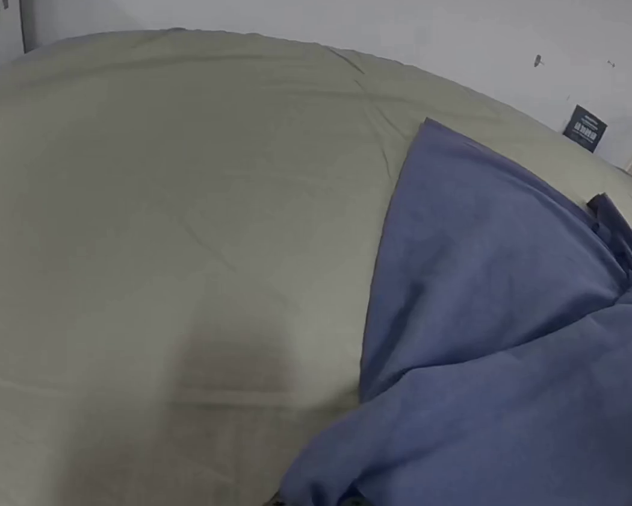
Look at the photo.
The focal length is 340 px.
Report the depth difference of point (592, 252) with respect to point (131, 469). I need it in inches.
7.2

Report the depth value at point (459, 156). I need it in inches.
12.9

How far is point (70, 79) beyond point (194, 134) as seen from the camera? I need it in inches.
4.5

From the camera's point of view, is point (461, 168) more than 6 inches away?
yep

